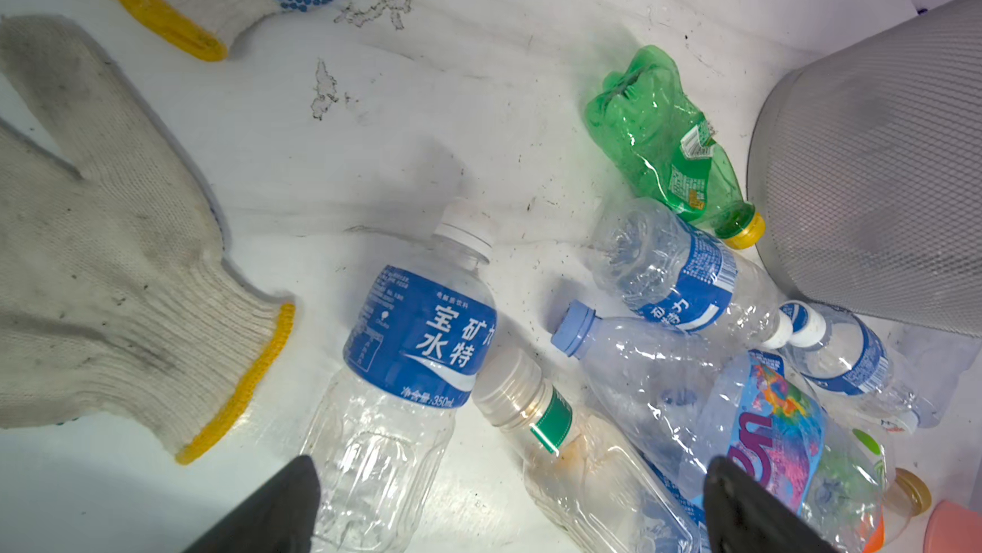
A tight bounding box around the white work glove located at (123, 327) must grow to also include the green bottle located at (647, 127). Which side edge has to be pushed outward, the right or left one?
Answer: Right.
Suppose the green bottle located at (647, 127) stays put and the white work glove is blown away from it. Would the white work glove drift to the right in the photo?
Answer: No.
